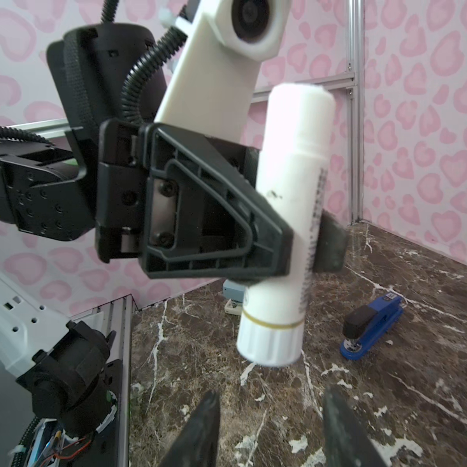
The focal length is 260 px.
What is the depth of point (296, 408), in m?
0.369
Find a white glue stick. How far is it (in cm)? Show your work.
Pixel: (293, 158)
Edge pixels: (264, 365), (305, 84)
Size in the image = √((305 − 264)² + (365 − 84)²) = 284 px
Real size ≈ 8.9 cm
Distance from the camera = focal length × real size / size in the image = 260 × 8.9 / 284 = 8.1 cm
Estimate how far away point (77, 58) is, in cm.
16.0
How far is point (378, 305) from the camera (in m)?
0.451
